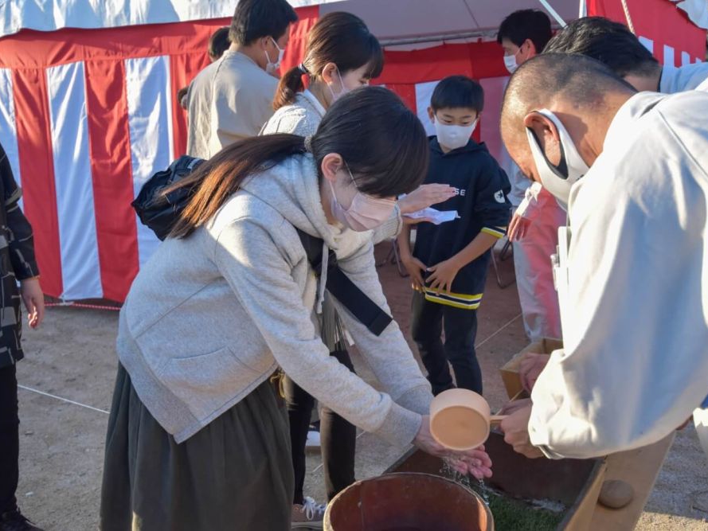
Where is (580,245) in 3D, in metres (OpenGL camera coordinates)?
(0.34, 0.03, -1.03)

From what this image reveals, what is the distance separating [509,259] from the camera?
296 inches

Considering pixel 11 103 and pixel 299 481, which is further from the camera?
pixel 11 103

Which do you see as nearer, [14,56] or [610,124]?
[610,124]

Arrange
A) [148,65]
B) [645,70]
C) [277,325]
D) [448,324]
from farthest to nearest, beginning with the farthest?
1. [148,65]
2. [448,324]
3. [645,70]
4. [277,325]

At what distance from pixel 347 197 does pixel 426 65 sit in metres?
5.94

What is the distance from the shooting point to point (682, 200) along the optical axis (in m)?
0.95

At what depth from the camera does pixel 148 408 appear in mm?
1647

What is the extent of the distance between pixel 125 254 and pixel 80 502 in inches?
107

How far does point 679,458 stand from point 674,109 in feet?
8.88

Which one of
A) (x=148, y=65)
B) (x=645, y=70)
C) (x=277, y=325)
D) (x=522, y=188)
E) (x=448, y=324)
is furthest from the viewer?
(x=522, y=188)

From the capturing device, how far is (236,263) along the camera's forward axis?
4.87 ft

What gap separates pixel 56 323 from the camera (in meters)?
5.51

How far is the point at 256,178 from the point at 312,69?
3.73ft

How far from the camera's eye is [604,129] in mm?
1226

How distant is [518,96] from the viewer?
4.54 feet

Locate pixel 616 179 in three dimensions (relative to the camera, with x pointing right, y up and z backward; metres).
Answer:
(0.37, 0.12, -0.99)

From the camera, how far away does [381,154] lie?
1505mm

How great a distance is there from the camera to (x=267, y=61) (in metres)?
3.28

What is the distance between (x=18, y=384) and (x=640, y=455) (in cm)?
363

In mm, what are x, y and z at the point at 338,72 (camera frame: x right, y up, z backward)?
(-57, 697, -2511)

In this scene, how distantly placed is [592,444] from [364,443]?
2427 mm
